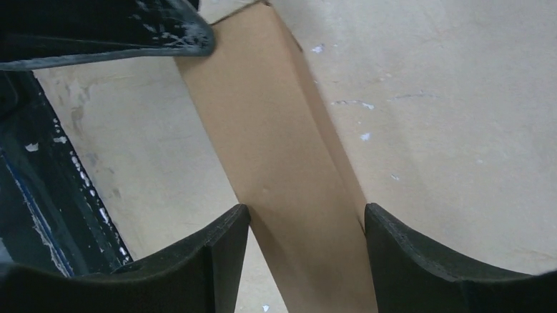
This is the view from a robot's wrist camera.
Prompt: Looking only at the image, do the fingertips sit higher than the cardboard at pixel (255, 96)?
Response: No.

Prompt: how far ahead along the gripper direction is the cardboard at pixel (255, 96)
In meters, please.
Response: The approach depth from the fingertips to the cardboard at pixel (255, 96) is about 0.034 meters.

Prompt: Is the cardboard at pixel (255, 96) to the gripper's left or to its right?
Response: To line up with the cardboard at pixel (255, 96), the gripper must shift left.

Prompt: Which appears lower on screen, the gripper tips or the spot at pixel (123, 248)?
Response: In the picture, the spot at pixel (123, 248) appears lower than the gripper tips.

